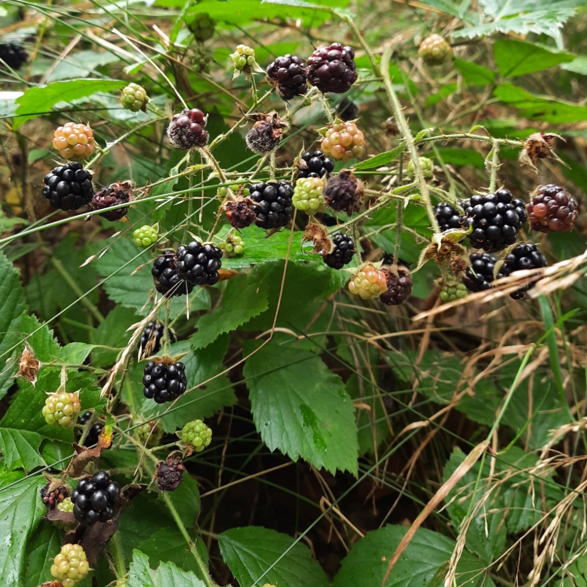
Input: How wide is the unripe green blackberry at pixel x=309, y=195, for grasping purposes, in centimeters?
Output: My estimate is 0.9cm.
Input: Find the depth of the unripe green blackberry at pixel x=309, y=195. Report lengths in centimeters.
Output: 20.6cm.
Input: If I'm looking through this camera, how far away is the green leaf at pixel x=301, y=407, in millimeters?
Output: Maybe 253mm.
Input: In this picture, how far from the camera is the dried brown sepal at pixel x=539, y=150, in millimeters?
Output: 215mm, roughly.
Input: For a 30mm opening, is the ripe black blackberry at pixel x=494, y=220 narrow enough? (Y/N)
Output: Y
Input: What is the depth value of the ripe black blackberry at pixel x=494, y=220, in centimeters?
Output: Looks like 20.6cm.
